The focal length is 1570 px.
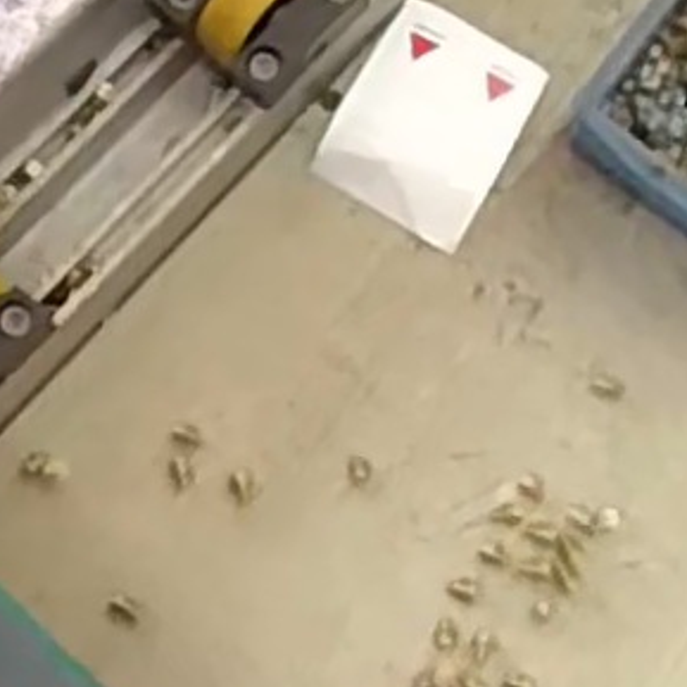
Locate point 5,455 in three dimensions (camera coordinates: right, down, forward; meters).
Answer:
(-0.110, 0.036, 0.520)

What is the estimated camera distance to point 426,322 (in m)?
0.528

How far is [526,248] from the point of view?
535 mm

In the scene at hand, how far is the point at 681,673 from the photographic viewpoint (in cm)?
51.1

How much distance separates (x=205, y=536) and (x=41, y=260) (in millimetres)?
106

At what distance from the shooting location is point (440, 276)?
0.530m

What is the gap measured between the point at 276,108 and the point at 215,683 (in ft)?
0.610

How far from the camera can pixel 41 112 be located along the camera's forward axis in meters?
0.503

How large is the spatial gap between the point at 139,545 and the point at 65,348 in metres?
0.069

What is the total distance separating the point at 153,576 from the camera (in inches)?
20.29

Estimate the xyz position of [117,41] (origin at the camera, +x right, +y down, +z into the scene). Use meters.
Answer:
(-0.074, -0.098, 0.506)

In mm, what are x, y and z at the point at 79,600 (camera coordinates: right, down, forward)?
(-84, 81, 513)

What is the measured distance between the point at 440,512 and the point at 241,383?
0.078 meters

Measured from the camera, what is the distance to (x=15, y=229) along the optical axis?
511mm

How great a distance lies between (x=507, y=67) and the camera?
53.9cm

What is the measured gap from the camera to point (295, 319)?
52.6 centimetres
